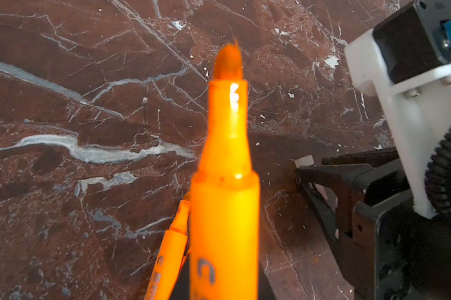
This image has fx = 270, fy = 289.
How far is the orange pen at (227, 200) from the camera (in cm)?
5.5
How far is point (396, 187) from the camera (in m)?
0.15
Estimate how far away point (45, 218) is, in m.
0.16
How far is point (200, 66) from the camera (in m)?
0.24
